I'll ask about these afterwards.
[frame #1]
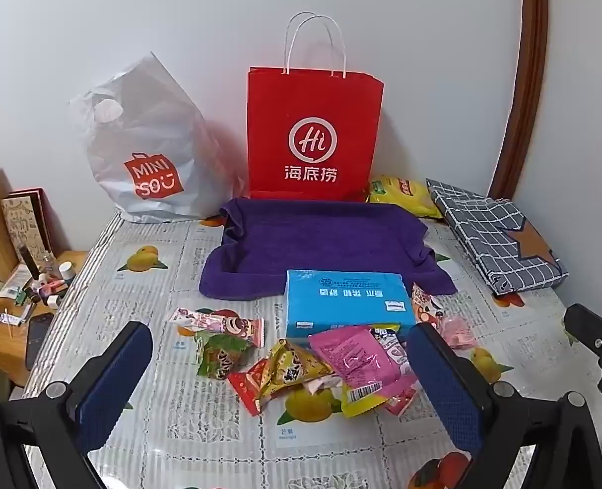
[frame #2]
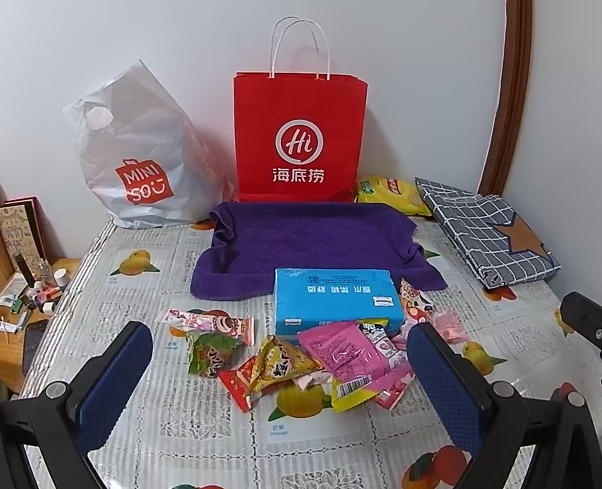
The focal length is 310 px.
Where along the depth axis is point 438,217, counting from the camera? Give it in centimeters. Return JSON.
{"value_cm": 58.2}

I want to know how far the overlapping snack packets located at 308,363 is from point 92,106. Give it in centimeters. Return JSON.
{"value_cm": 45.9}

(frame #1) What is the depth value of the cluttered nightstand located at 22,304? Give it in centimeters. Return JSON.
{"value_cm": 50.3}

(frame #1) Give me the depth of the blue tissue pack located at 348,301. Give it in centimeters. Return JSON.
{"value_cm": 35.0}

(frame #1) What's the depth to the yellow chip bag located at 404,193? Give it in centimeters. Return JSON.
{"value_cm": 62.8}

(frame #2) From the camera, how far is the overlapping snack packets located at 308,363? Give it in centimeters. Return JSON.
{"value_cm": 30.4}

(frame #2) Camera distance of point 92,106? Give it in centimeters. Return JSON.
{"value_cm": 34.2}

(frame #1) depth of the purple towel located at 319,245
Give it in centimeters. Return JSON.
{"value_cm": 52.1}

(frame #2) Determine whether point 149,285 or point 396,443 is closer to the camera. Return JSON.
{"value": "point 396,443"}

